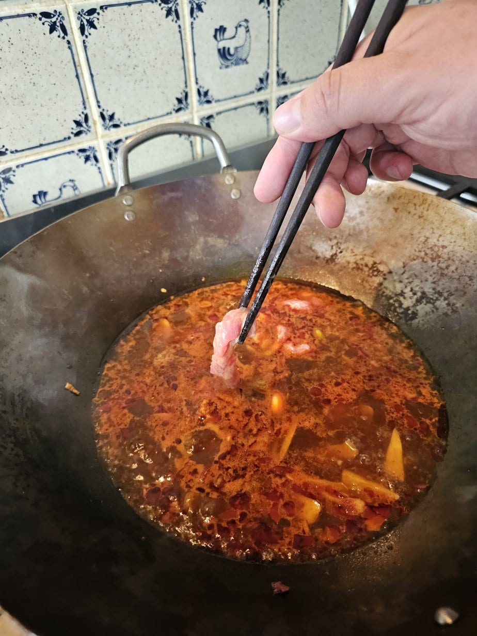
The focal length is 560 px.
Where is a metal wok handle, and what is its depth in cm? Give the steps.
Position in the image: (167, 131)
Opposite edges: (118, 159), (217, 136)
Size in pixels = √((217 - 118)² + (159 - 136)²) = 102 px
Actual size ≈ 9.5 cm
Depth = focal length · actual size / size in pixels = 560 · 9.5 / 102 = 52.2 cm
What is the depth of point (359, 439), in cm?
45.1
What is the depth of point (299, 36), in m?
0.651
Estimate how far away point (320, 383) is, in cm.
49.3
